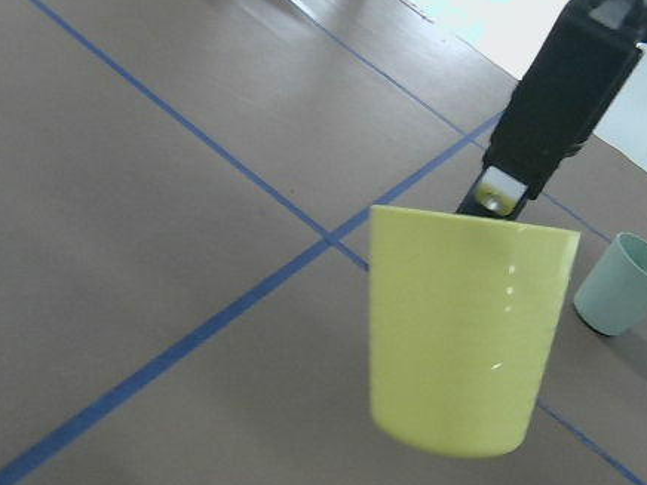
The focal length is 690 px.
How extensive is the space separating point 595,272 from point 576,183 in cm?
32.7

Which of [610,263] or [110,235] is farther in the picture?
[610,263]

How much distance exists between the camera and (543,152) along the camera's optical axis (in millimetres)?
225

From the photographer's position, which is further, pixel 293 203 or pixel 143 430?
pixel 293 203

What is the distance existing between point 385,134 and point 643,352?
363mm

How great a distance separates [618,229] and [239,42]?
0.55 meters

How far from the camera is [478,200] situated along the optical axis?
251 millimetres

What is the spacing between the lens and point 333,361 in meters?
0.48

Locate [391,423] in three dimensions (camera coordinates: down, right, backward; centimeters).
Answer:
(6.2, 2.3, -23.3)

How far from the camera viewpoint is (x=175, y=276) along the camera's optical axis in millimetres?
469

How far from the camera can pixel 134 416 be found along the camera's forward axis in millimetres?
375

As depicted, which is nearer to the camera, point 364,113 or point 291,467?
point 291,467

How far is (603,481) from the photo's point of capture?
51.2 centimetres

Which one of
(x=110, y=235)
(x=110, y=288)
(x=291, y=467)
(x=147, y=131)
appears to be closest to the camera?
(x=291, y=467)

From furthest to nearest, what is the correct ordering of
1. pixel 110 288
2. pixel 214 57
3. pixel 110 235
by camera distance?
pixel 214 57 → pixel 110 235 → pixel 110 288

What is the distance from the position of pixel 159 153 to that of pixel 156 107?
67mm

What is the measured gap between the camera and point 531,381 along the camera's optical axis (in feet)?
0.74

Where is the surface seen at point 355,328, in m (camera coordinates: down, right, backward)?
(0.064, 0.024, -0.512)

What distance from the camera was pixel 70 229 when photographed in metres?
0.46

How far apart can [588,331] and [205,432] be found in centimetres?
43.5

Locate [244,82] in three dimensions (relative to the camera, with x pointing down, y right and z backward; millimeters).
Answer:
(-166, -82, -724)

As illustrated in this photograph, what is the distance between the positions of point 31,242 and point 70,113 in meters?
0.15

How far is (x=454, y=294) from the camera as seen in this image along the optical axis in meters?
0.21
